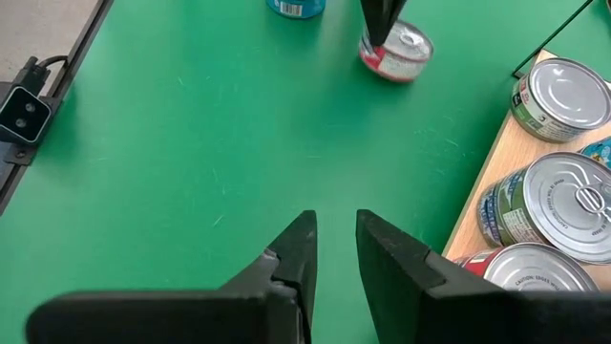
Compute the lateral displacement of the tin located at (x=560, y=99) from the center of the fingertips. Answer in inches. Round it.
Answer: Right: 10 inches.
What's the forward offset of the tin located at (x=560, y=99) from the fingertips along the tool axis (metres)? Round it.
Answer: 0.21 metres.
